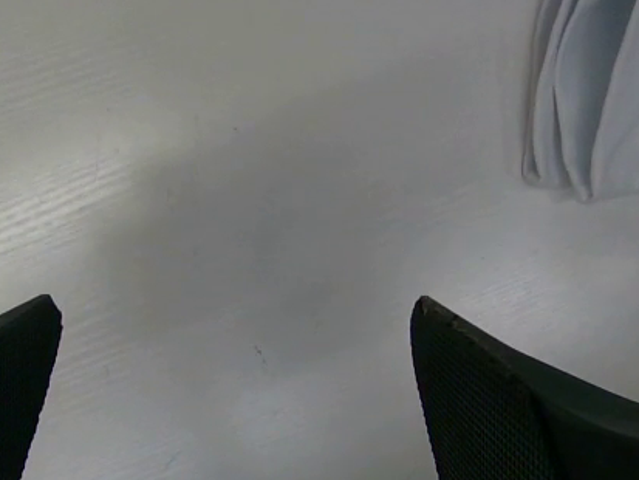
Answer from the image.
Question: For this image, is the surface at (384,135) less than 0.6 meters away from the camera? Answer yes or no.
Answer: Yes

Question: Of the two, the surface at (98,367) and the surface at (574,291), which one is farther back?
Answer: It would be the surface at (574,291).

Question: Please tell me the depth of the surface at (384,344) as seen from the camera.
Answer: I'd estimate 0.365 meters.

Question: Report the depth value at the surface at (243,307).
Answer: 0.340 meters or so.

Question: I want to know how far the surface at (369,274) is from the camera.
Answer: Its depth is about 0.358 meters.

Question: Are the camera and the surface at (443,124) separated by more than 0.5 meters? Answer yes or no.
Answer: No

